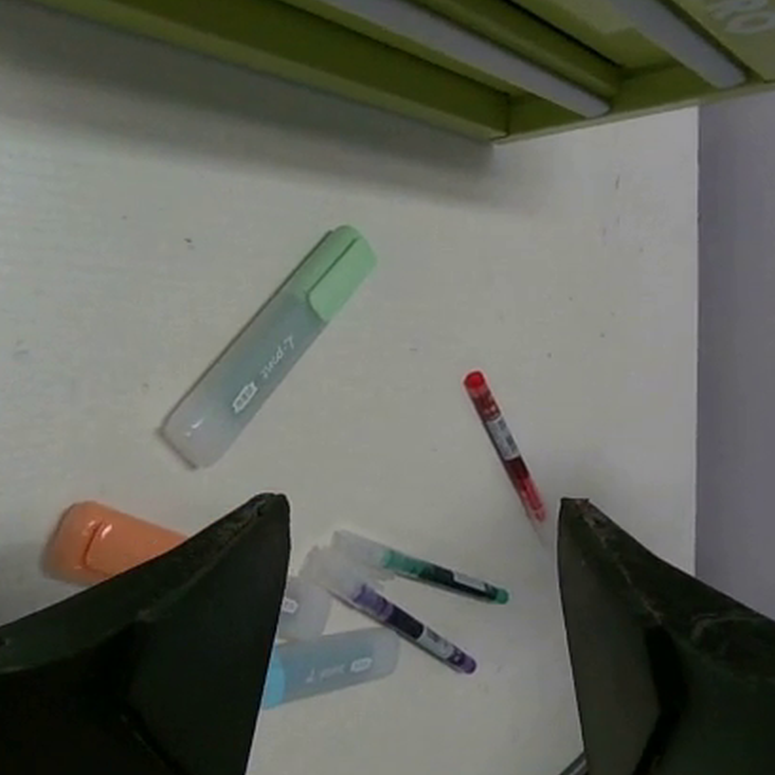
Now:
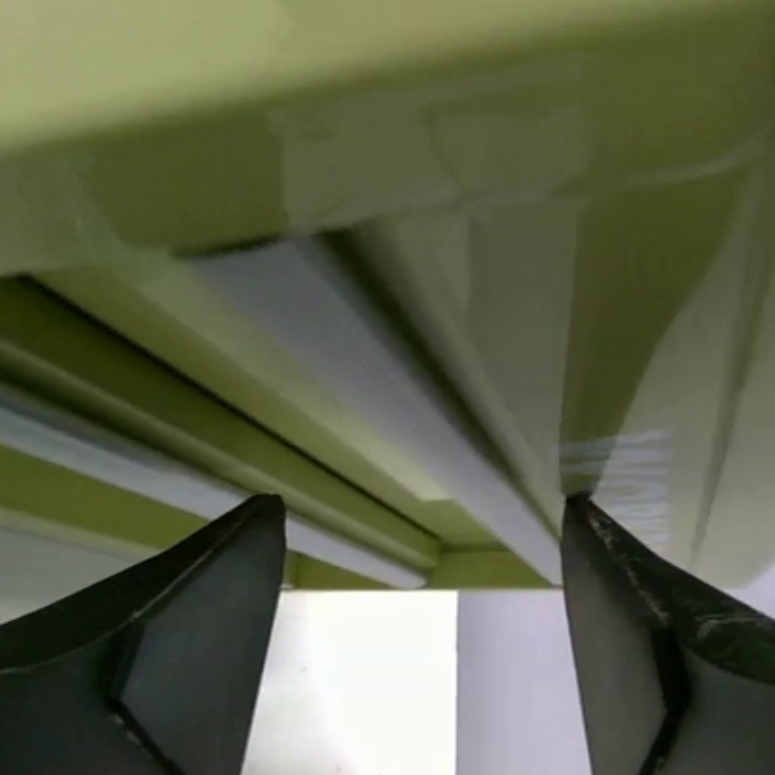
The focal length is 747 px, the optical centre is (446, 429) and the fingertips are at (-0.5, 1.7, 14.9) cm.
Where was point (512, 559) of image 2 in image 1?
[686, 74]
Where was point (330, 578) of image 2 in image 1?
[540, 117]
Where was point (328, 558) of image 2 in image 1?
[535, 90]
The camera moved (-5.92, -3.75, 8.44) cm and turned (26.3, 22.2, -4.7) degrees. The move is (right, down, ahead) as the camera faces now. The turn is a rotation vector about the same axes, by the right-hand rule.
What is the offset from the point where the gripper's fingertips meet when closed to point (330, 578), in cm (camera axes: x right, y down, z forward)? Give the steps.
Same point in image 1: (540, 117)
Lens distortion: small
With the camera's turn undone = (540, 117) rotated by (-26.3, -22.2, 4.7) degrees = (255, 474)
Parallax in y = 474 - 578 = -104 px
Pixels from centre = 474 - 429 = 45 px
Depth = (focal length * move down - pixels from centre * move ahead) / parallax = (747 * (-3.75) - 45 * 8.44) / (-104) = (-2801.25 - 379.8) / (-104) = -3181.05 / (-104) = 30.6 cm
Right of the camera = (x - centre x) * depth / focal length = (330 - 446) * 30.6 / 747 = -4.8 cm
Down from the camera = (y - centre y) * depth / focal length = (578 - 429) * 30.6 / 747 = 6.1 cm
From the fingertips = (right, down, depth) - fingertips = (-4.8, 6.1, 30.6) - (-0.5, 1.7, 14.9) = (-4.3, 4.4, 15.7) cm
Is that point where the fingertips would close? no
